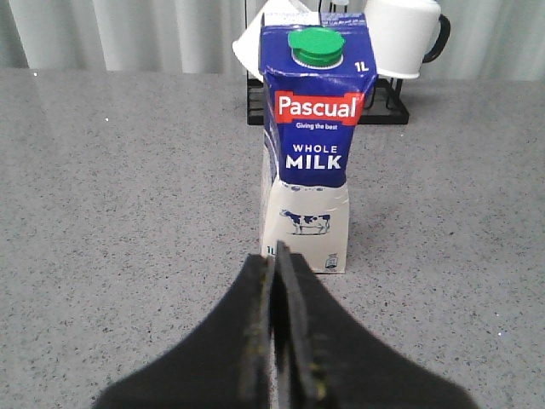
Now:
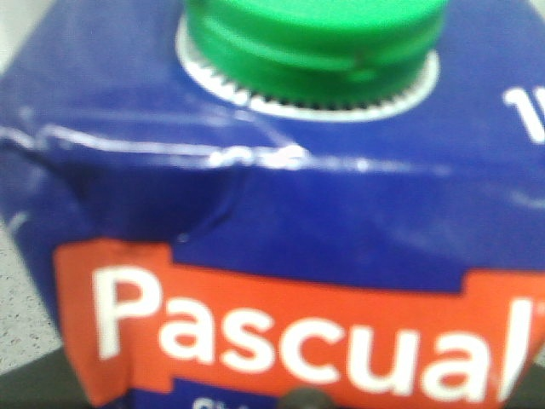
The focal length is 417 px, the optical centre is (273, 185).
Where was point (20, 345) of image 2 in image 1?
[163, 199]
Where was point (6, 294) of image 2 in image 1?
[148, 179]
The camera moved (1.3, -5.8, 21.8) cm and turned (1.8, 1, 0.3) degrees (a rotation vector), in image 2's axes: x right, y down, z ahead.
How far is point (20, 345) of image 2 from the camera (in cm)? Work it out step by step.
Match in image 1: (163, 199)
Lens distortion: small
With the camera's turn undone = (163, 199) rotated by (-1.8, -1, -0.3) degrees = (155, 213)
Disparity in x = 155 - 20 = 135 px
Pixels from centre = 155 - 273 = -118 px
Depth = (focal length * move right - pixels from centre * move ahead) / disparity = (417 * 1.3 - (-118) * 21.8) / 135 = (542.1 - (-2572.4)) / 135 = 3114.5 / 135 = 23.1 cm
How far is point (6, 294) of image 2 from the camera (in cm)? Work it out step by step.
Match in image 1: (148, 179)
Lens distortion: small
With the camera's turn undone = (148, 179) rotated by (-1.8, -1, -0.3) degrees = (140, 193)
Disparity in x = 140 - 6 = 134 px
Pixels from centre = 140 - 273 = -133 px
Depth = (focal length * move right - pixels from centre * move ahead) / disparity = (417 * 1.3 - (-133) * 21.8) / 134 = (542.1 - (-2899.4)) / 134 = 3441.5 / 134 = 25.7 cm
